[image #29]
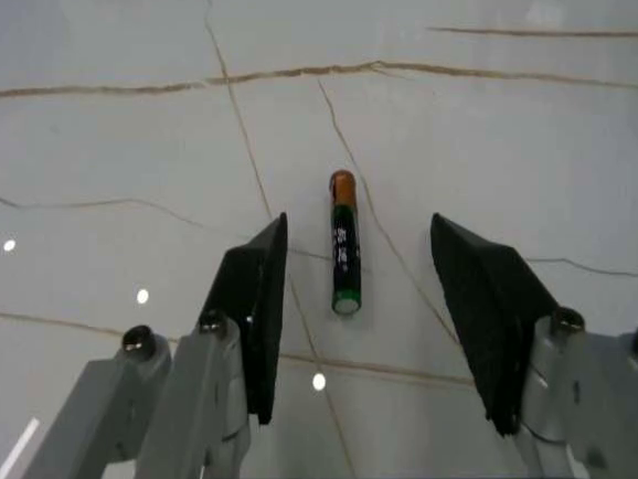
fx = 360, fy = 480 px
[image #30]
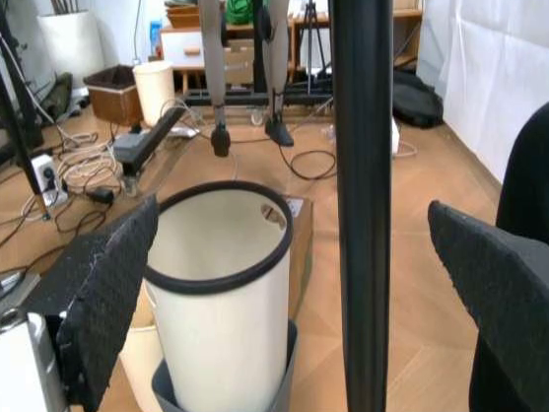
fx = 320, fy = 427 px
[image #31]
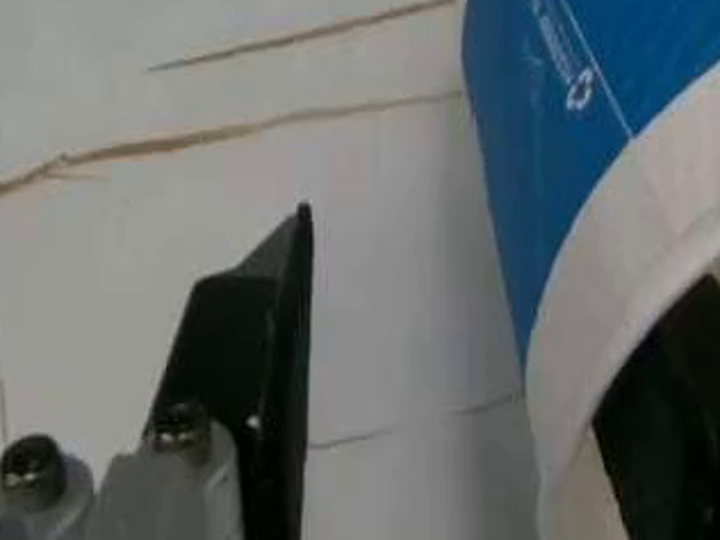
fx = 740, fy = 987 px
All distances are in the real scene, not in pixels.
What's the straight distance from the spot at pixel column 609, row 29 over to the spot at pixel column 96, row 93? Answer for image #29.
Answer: About 25.7 centimetres
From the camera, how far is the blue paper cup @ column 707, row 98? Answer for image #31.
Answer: About 9.2 centimetres
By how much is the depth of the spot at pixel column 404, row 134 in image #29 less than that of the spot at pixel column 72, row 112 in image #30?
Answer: 215.0 centimetres
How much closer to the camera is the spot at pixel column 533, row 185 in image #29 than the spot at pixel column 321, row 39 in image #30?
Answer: 214.8 centimetres
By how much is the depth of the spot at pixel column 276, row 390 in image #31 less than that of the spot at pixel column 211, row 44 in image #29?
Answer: 9.2 centimetres
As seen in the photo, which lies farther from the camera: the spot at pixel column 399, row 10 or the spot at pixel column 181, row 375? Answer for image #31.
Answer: The spot at pixel column 399, row 10
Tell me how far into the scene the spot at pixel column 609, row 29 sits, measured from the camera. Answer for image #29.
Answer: About 17.1 centimetres
